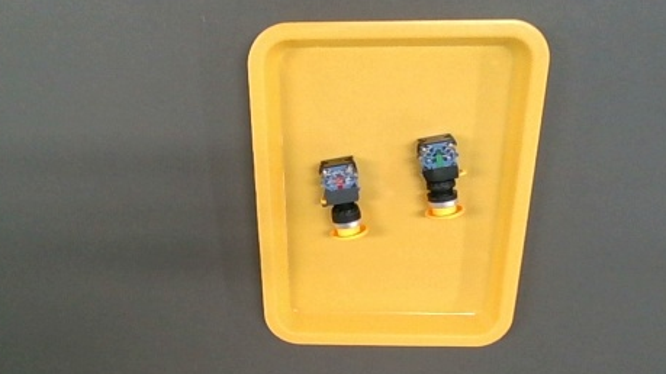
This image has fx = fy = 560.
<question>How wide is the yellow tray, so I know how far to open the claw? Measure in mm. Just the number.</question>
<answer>264</answer>
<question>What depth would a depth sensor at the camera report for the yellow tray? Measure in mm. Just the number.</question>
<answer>533</answer>
